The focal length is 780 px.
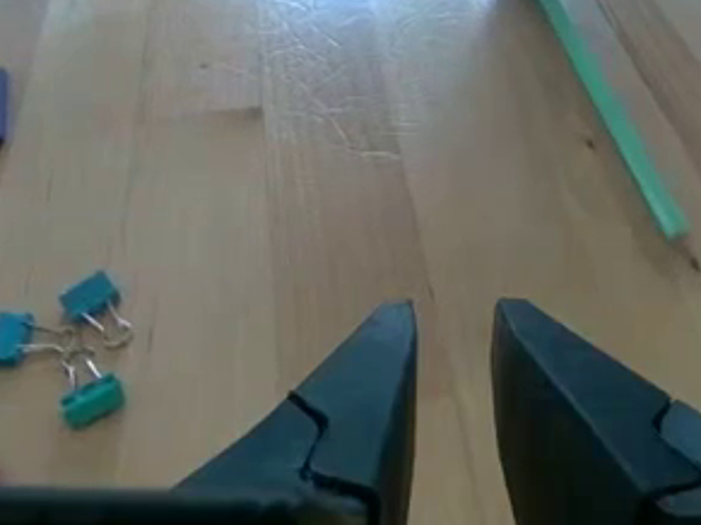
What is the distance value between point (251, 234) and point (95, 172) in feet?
0.22

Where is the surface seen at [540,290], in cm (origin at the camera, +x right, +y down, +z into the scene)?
(5.6, 0.8, 22.9)

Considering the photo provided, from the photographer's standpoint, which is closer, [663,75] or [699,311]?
[699,311]

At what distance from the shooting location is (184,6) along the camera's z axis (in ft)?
1.12

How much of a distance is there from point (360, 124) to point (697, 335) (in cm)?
13.4

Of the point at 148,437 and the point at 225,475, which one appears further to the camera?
the point at 148,437

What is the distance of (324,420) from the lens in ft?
0.23

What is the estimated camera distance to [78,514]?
0.04m

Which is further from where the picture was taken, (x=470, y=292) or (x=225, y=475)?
(x=470, y=292)

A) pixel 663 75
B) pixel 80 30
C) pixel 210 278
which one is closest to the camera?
pixel 210 278

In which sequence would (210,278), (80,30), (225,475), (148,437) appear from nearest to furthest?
(225,475) < (148,437) < (210,278) < (80,30)

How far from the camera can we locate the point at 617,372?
8.1cm

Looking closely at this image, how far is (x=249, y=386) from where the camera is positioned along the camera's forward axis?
217 millimetres

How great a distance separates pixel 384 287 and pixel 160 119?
0.12m

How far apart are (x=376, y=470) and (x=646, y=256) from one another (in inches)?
7.48

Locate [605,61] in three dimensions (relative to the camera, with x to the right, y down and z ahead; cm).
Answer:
(9.9, -7.8, 29.4)

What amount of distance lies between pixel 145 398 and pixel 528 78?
17.9 cm

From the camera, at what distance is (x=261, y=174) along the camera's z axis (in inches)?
10.58

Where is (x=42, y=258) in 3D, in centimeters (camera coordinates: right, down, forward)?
(-9.9, -0.1, 25.2)

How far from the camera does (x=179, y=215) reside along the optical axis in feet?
0.85

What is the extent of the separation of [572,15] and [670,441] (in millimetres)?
281

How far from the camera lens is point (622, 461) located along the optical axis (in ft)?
0.21

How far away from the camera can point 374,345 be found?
0.292 ft
